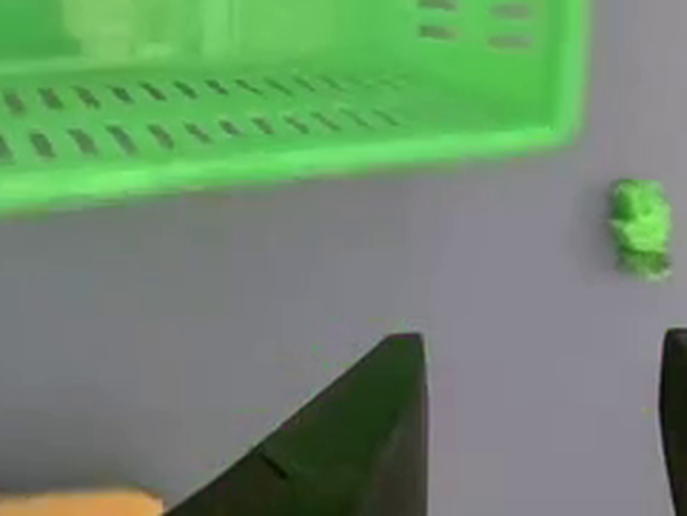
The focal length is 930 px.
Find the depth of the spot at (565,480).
0.320 meters
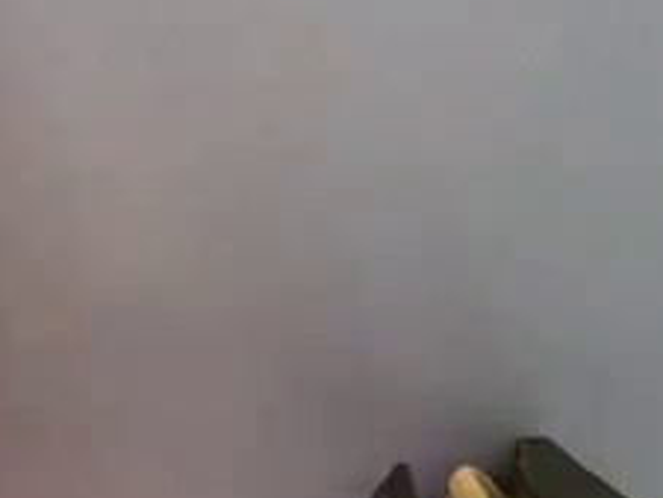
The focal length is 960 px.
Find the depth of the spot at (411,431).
0.111 meters
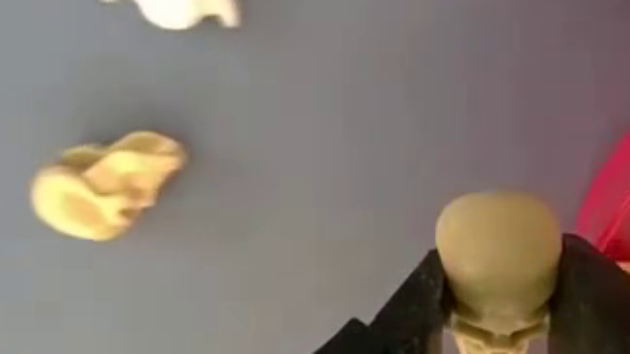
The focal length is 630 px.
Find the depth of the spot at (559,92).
0.136 meters
